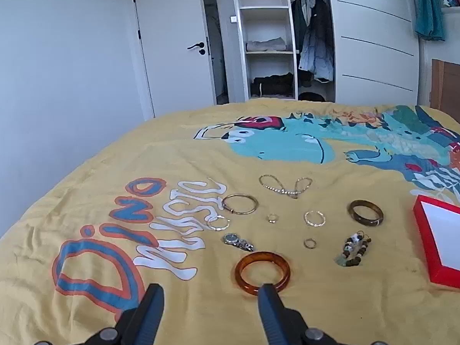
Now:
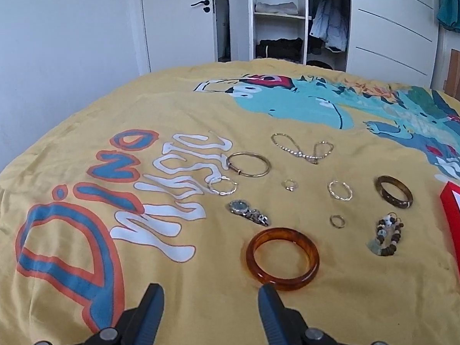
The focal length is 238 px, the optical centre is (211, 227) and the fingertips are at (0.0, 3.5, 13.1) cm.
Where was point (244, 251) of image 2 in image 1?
[233, 270]
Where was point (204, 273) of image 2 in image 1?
[203, 287]
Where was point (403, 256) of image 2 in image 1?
[367, 265]
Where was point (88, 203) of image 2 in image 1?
[113, 239]
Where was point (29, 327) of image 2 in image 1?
[70, 332]
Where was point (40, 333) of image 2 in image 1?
[81, 333]
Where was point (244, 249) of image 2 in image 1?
[233, 269]
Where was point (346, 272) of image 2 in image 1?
[313, 281]
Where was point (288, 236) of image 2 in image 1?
[268, 258]
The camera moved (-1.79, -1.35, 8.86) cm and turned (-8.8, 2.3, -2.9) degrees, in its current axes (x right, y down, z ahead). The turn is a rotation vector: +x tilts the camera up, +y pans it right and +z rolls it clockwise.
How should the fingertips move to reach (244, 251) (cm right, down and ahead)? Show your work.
Match in image 1: (233, 270)
Lens distortion: small
Without the rotation = (233, 270) rotated by (8.8, -2.3, 2.9) degrees = (222, 234)
Parallax in x = 222 - 244 = -22 px
Pixels from centre = 222 - 211 = 11 px
Depth = (focal length · move right - pixels from centre · move ahead) / parallax = (238 · (-1.79) - 11 · 8.86) / (-22) = (-426.02 - 97.46) / (-22) = -523.48 / (-22) = 23.8 cm
Right of the camera = (x - centre x) · depth / focal length = (244 - 211) · 23.8 / 238 = 3.3 cm
Down from the camera = (y - centre y) · depth / focal length = (251 - 227) · 23.8 / 238 = 2.4 cm
From the fingertips = (right, down, depth) - fingertips = (3.3, 2.4, 23.8) - (0.0, 3.5, 13.1) = (3.3, -1.1, 10.7) cm
Would the fingertips close on that exact spot? no
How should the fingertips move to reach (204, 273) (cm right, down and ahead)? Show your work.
Match in image 1: (203, 287)
Lens distortion: small
Without the rotation = (203, 287) rotated by (8.8, -2.3, 2.9) degrees = (192, 249)
Parallax in y = 249 - 273 = -24 px
Pixels from centre = 249 - 227 = 22 px
Depth = (focal length · move down - pixels from centre · move ahead) / parallax = (238 · (-1.35) - 22 · 8.86) / (-24) = (-321.3 - 194.92) / (-24) = -516.22 / (-24) = 21.5 cm
Right of the camera ≈ -0.7 cm
Down from the camera ≈ 4.3 cm
From the fingertips = (right, down, depth) - fingertips = (-0.7, 4.3, 21.5) - (0.0, 3.5, 13.1) = (-0.7, 0.8, 8.4) cm
Would the fingertips close on that exact spot? no
